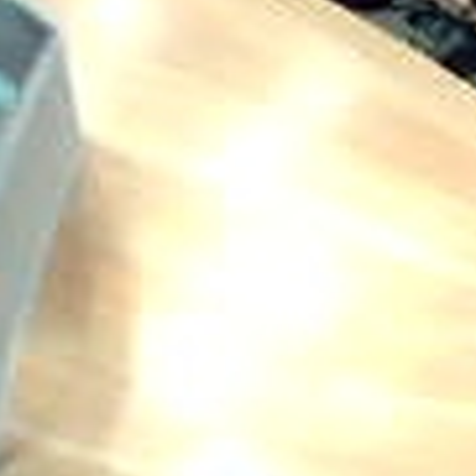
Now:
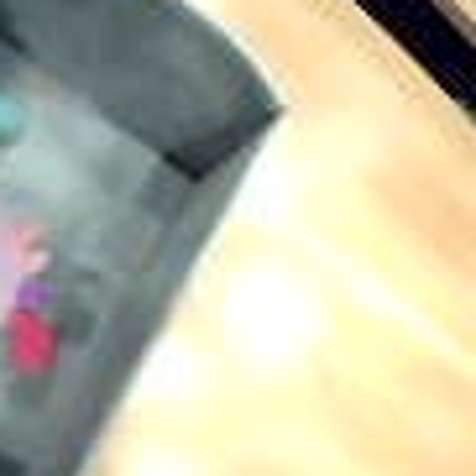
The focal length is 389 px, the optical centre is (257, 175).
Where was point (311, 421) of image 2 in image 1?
[252, 342]
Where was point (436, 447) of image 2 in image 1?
[413, 349]
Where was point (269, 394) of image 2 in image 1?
[199, 322]
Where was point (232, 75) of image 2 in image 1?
[23, 24]
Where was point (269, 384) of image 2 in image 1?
[196, 312]
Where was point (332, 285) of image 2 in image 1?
[238, 203]
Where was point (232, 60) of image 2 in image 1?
[15, 10]
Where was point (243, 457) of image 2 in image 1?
[190, 391]
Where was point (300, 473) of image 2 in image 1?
[258, 399]
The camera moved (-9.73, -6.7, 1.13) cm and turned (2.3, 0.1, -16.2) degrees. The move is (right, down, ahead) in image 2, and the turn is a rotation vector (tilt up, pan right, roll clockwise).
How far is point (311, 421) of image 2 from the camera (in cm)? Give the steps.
Same point in image 1: (252, 342)
Lens distortion: too large to triangulate
Estimated depth ≈ 31.8 cm
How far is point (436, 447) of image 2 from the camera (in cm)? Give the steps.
Same point in image 1: (413, 349)
Lens distortion: too large to triangulate
Estimated depth ≈ 36.0 cm
